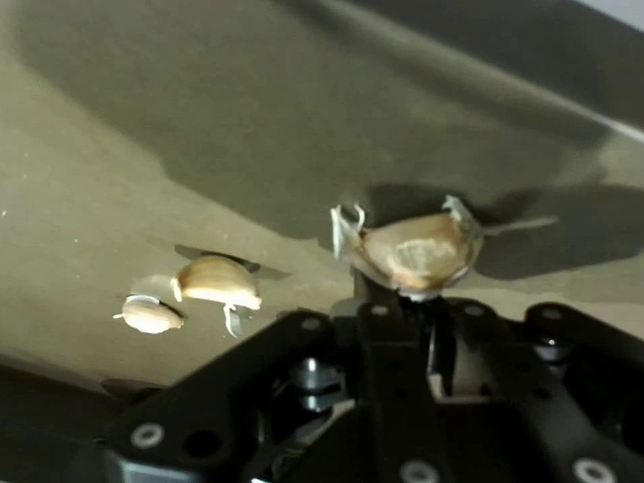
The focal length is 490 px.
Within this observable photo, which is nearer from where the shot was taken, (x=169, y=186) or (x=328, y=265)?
(x=169, y=186)

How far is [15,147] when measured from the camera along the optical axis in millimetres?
154

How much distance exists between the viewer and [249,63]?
0.355 ft

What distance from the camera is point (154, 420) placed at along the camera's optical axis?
87mm

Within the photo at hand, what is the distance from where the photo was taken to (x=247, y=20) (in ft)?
0.325

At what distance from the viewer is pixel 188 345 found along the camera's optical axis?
0.302 m

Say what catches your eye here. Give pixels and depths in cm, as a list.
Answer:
- papery garlic clove (417, 251): 13.7 cm

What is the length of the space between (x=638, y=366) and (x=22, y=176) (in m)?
0.188

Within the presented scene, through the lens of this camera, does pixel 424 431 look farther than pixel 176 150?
No

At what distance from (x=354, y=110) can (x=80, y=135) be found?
83 millimetres

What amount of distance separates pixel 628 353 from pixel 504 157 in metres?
0.051

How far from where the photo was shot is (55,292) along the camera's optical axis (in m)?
0.269

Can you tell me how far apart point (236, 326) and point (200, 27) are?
16.8 centimetres

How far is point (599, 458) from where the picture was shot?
0.073 meters

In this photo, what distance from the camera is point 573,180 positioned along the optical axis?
121 mm

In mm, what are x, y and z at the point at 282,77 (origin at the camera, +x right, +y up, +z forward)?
(-9, 37, 110)

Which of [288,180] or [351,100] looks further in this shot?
[288,180]

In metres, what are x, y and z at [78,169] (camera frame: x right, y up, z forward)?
(-0.080, 0.024, 0.158)
